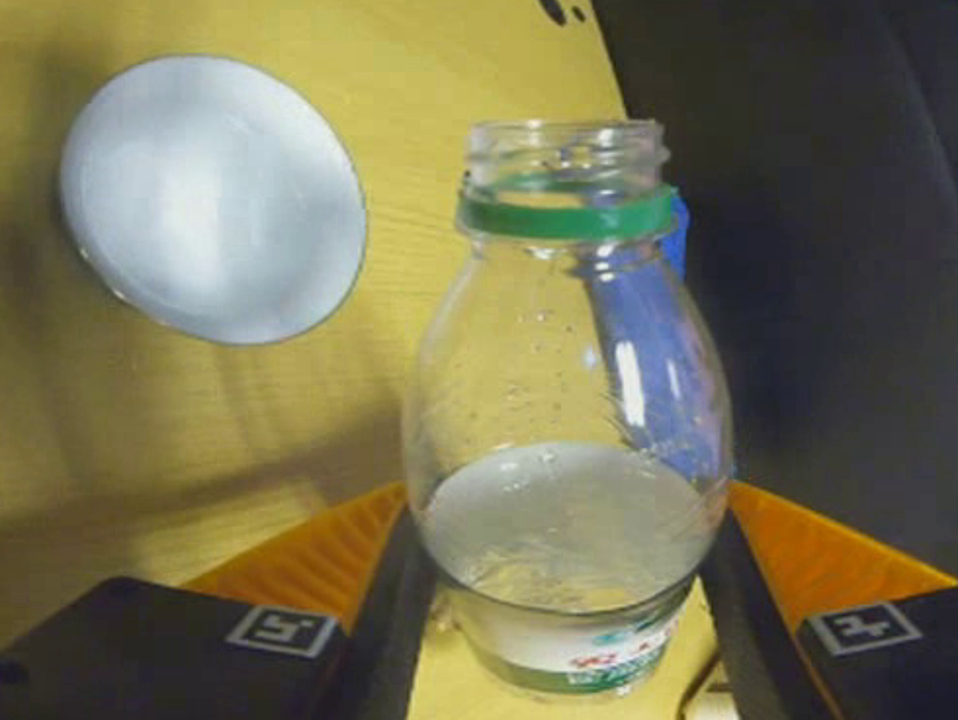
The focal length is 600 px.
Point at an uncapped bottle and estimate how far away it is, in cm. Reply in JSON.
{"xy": [564, 402], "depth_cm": 9.5}
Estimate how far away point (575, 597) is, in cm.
10.1
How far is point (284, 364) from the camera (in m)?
0.165
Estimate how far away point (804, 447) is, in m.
0.454
